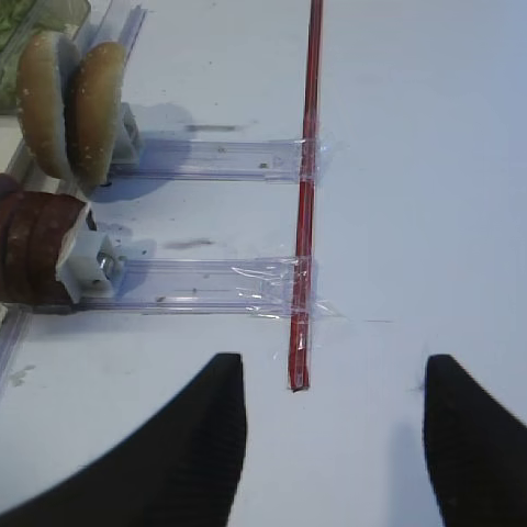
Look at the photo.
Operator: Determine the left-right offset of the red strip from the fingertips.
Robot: 19 mm left
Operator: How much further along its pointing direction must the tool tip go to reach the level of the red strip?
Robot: 169 mm
